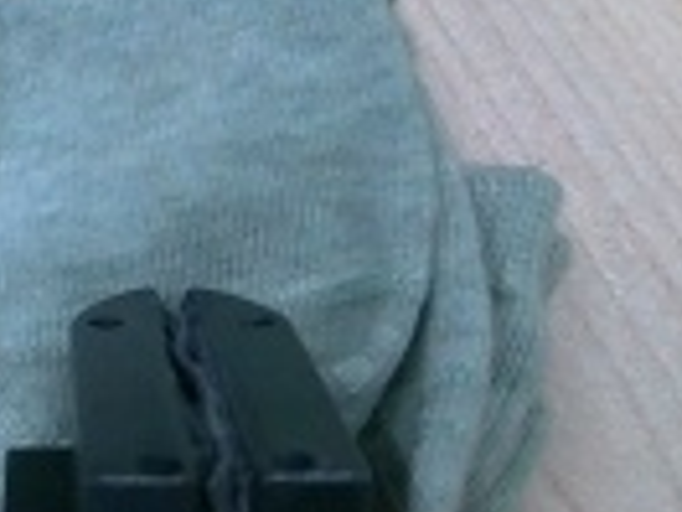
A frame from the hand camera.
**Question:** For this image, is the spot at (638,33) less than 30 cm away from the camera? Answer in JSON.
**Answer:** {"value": true}

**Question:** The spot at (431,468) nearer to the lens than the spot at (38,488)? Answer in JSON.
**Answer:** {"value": false}

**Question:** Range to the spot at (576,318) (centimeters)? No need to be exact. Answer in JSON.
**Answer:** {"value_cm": 13}

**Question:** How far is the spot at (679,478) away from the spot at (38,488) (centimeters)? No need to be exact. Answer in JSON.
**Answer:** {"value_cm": 8}

